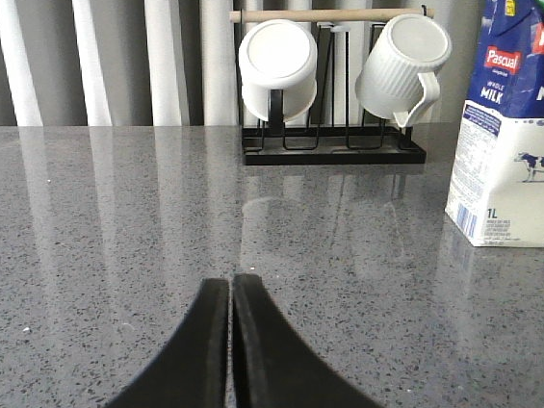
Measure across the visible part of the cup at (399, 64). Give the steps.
Physical span: about 8.2 cm
Opposite edges: (372, 51), (438, 84)
Span in the image = sqrt((438 - 372)^2 + (84 - 51)^2) = 74 px
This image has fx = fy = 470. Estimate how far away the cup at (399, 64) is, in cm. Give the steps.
Distance from the camera = focal length * physical span / span in the image = 470 * 8.2 / 74 = 52.1 cm
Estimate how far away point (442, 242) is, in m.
0.396
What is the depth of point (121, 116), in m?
0.769
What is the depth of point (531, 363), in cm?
26.6
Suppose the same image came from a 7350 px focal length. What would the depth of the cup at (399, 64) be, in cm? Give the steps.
Distance from the camera = focal length * physical span / span in the image = 7350 * 8.2 / 74 = 814.5 cm
